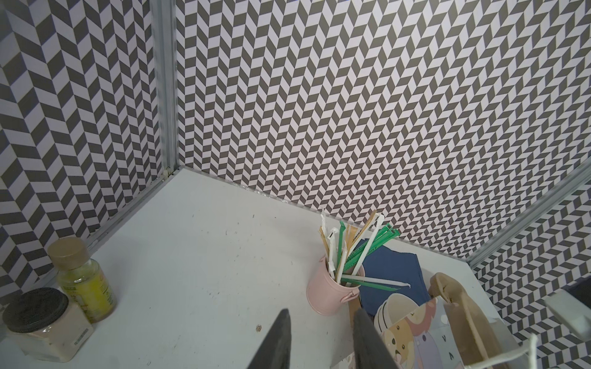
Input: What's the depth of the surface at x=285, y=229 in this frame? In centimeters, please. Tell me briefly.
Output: Somewhere near 60.5 centimetres.
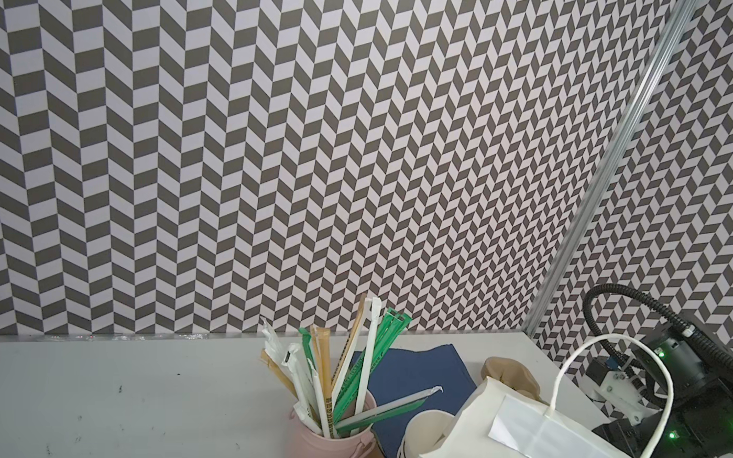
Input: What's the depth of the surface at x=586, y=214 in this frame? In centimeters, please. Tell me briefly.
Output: Somewhere near 87.9 centimetres.
